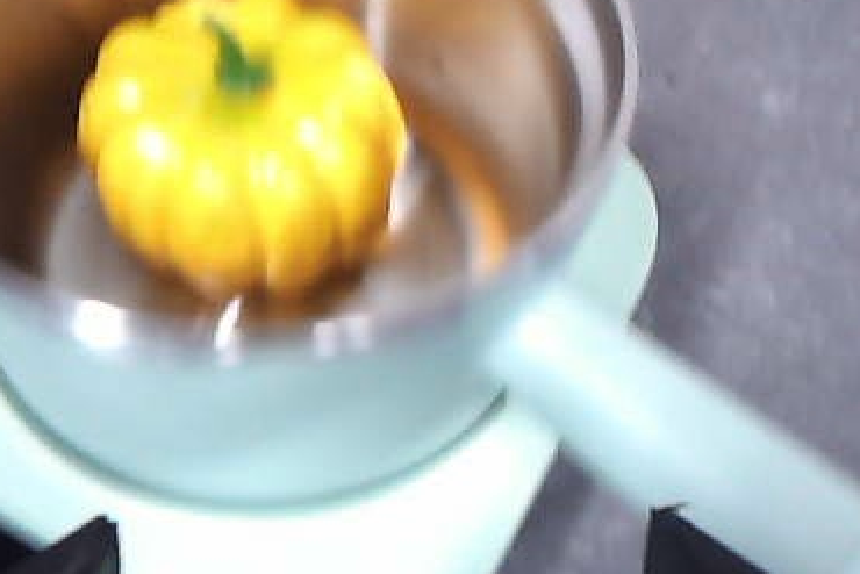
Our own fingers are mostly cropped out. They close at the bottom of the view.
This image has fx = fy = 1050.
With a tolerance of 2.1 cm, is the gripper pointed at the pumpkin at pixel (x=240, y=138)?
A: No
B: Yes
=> A
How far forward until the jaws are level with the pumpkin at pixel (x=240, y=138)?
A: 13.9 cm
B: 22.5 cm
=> A
